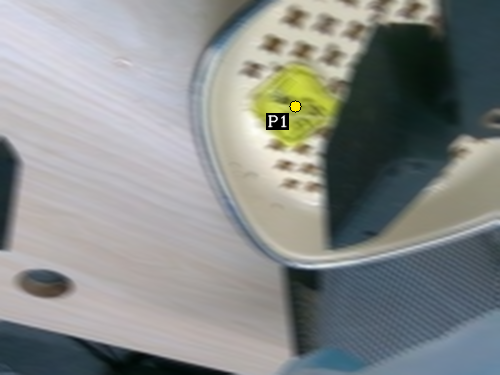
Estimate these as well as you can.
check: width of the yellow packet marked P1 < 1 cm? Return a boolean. false
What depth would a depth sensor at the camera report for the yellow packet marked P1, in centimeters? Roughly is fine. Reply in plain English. Approximately 18 cm.
